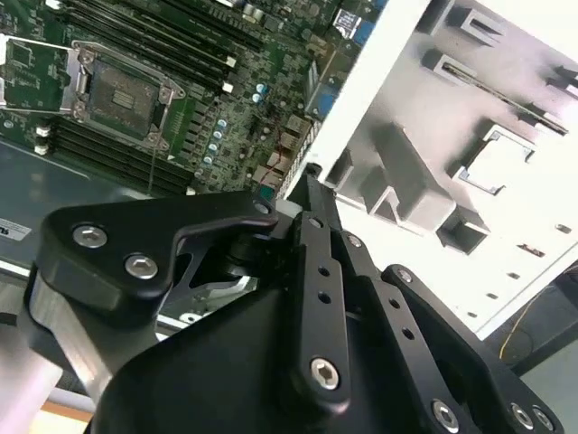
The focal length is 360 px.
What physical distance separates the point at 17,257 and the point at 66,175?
0.392 ft

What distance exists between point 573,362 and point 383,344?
2.099 meters

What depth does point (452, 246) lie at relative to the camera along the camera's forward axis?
381mm

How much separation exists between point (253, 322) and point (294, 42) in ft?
0.928

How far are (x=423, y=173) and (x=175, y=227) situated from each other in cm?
21.2

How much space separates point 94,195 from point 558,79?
0.448 m

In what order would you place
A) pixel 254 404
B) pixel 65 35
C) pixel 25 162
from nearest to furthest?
pixel 254 404 < pixel 65 35 < pixel 25 162

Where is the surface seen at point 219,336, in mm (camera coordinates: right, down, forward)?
(-13, 24, 70)

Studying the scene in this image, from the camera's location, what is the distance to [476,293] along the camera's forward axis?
468 mm

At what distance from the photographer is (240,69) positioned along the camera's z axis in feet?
1.024

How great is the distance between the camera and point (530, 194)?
15.29 inches

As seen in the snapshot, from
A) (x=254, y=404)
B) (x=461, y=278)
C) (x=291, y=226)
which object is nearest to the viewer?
(x=254, y=404)

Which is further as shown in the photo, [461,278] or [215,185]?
[461,278]

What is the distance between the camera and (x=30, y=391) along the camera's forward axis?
0.384 meters

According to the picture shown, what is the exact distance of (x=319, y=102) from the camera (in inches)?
8.51

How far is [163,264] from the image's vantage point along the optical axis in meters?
0.074

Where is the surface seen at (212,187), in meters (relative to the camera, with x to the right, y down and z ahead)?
(-0.080, -0.029, 0.380)

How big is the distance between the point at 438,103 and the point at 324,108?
0.175 m

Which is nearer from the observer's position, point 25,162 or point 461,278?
point 25,162

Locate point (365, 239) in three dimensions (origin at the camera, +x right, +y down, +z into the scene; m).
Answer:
(0.092, 0.028, 0.426)

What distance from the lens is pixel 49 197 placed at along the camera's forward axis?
32.4 centimetres

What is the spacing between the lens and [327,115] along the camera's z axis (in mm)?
184

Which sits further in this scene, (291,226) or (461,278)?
(461,278)
